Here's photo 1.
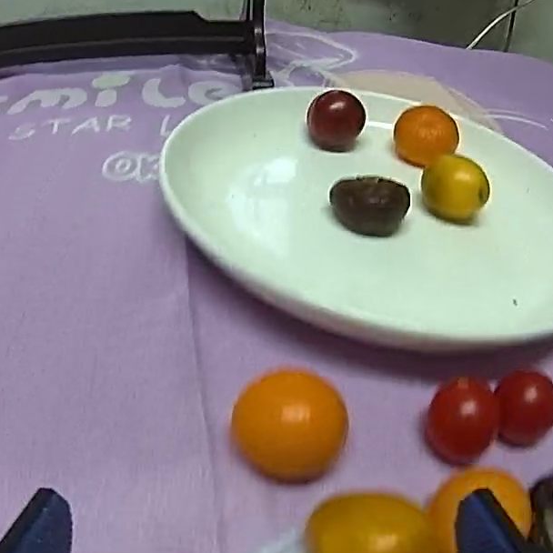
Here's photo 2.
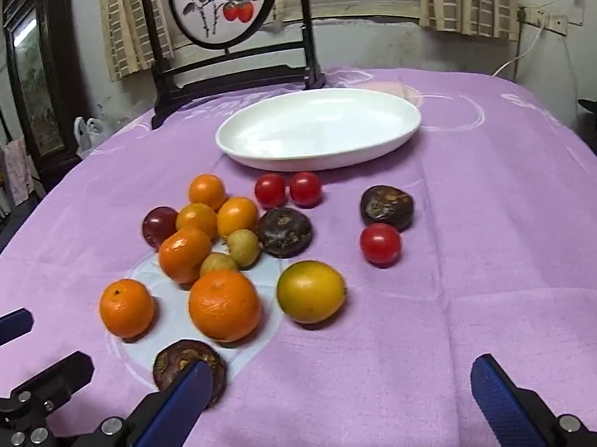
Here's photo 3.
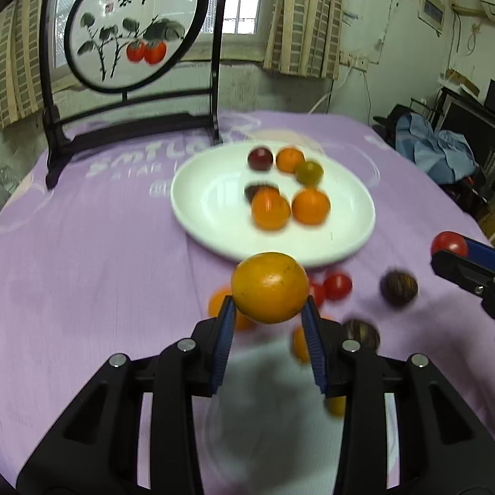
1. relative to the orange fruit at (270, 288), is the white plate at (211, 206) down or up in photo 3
up
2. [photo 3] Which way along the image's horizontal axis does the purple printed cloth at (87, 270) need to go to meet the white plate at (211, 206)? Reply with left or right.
right
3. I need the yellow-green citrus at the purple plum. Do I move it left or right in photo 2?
left
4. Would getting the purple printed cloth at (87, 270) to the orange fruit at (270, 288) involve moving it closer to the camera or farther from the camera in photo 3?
closer
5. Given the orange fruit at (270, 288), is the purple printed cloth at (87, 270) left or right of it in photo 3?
left
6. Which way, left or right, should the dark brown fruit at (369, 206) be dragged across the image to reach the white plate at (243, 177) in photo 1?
left
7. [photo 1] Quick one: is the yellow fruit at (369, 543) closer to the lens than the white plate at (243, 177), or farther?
closer
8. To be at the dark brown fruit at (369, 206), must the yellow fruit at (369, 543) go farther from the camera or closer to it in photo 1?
farther
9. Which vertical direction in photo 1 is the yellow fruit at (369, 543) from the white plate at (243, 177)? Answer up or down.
down
